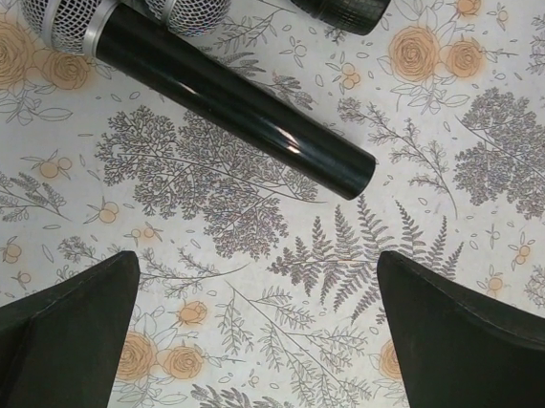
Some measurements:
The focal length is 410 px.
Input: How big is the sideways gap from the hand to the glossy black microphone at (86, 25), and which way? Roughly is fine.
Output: left: 10 centimeters
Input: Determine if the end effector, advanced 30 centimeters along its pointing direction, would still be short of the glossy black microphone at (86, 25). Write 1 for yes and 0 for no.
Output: 0
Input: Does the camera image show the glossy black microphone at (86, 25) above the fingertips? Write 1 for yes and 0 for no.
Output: 1
